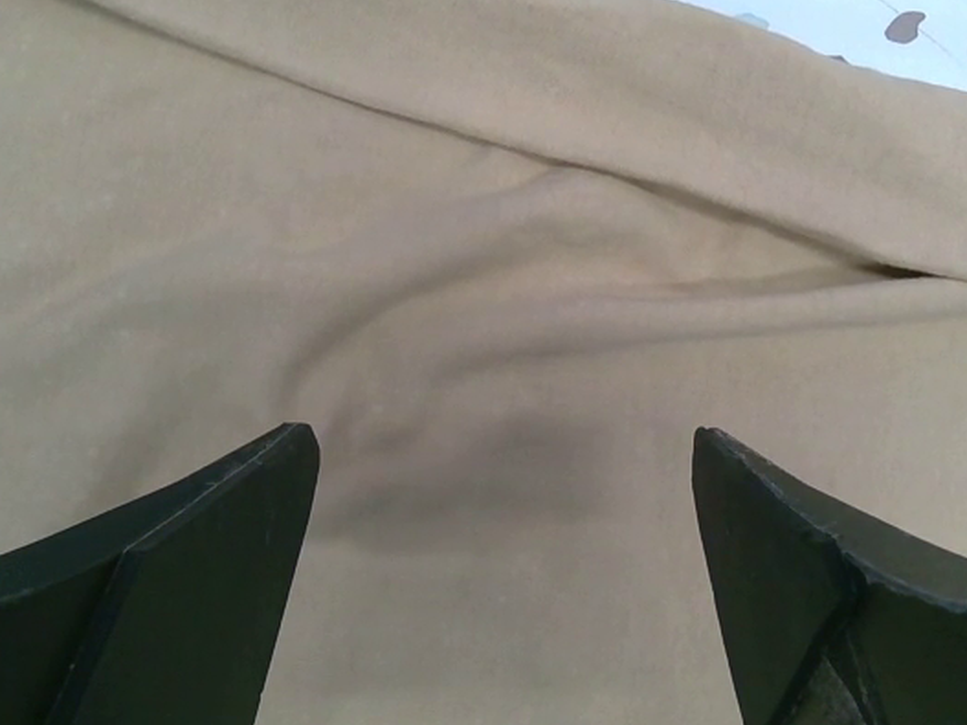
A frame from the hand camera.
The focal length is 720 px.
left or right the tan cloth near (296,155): left
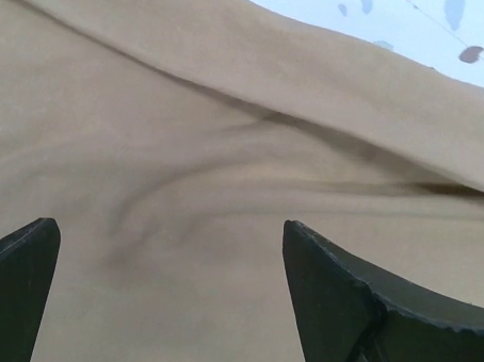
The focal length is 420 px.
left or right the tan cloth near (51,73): left
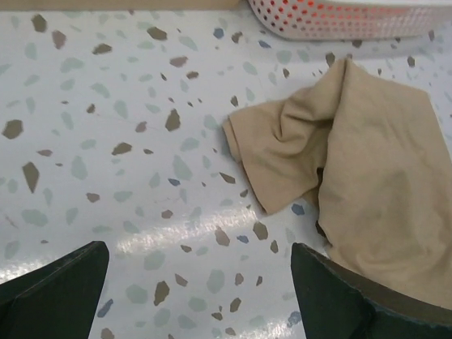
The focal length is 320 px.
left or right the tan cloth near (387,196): right
